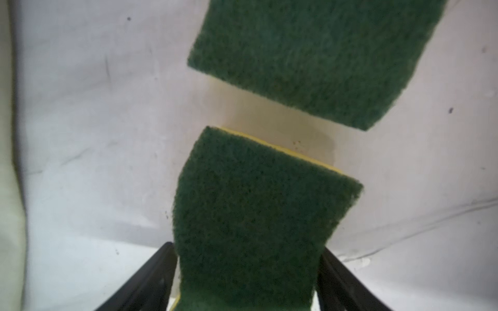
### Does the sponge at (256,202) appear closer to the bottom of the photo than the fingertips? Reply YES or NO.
NO

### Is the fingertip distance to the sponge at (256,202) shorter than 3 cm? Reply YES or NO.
NO

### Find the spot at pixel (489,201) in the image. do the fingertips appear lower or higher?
lower

